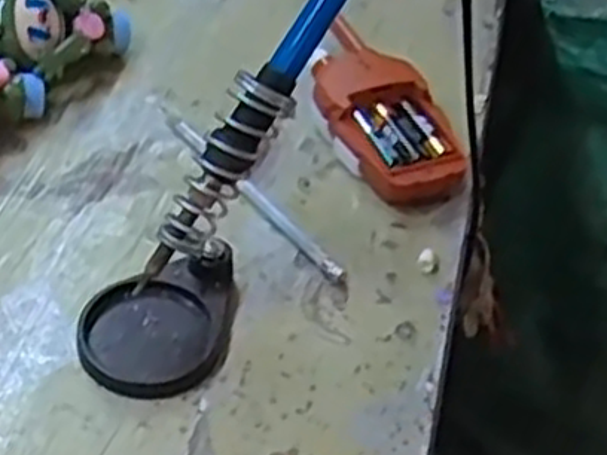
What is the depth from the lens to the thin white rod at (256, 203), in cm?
52.9
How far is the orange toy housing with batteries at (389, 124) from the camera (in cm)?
56.4
